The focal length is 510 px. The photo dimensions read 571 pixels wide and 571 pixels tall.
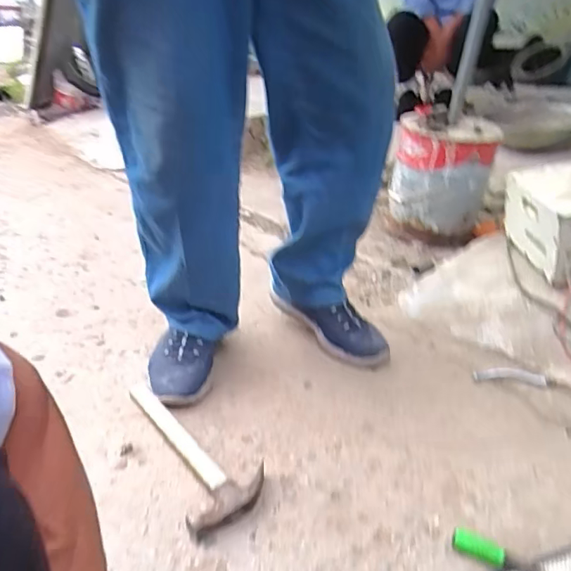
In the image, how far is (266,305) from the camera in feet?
4.44

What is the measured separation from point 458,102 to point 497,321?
732 mm

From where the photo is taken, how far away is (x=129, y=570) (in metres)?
0.58

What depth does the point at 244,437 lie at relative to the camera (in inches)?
31.13

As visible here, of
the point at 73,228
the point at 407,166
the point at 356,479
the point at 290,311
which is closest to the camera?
the point at 356,479

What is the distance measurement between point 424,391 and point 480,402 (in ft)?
0.31

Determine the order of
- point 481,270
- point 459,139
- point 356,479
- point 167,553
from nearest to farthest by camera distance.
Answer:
point 167,553, point 356,479, point 481,270, point 459,139

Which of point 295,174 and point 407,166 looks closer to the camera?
point 295,174

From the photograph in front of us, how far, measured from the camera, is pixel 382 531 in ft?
2.04

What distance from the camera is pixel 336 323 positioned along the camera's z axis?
38.23 inches

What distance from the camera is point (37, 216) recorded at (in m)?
1.90

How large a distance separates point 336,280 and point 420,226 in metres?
0.64

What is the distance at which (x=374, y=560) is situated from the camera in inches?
23.22

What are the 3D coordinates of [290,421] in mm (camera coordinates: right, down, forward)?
(7, 219, 818)

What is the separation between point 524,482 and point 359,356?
1.139 feet

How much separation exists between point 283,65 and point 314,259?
33.9 centimetres

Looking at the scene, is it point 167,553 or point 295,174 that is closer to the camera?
point 167,553

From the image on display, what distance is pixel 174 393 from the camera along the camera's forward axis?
0.84 meters

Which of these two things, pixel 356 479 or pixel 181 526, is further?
pixel 356 479

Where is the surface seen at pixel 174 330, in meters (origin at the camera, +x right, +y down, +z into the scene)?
(-0.204, 0.083, 0.930)

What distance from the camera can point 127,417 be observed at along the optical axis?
0.83 meters

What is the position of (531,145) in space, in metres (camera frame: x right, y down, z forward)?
(0.849, -0.482, 1.756)

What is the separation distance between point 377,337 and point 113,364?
1.660 ft
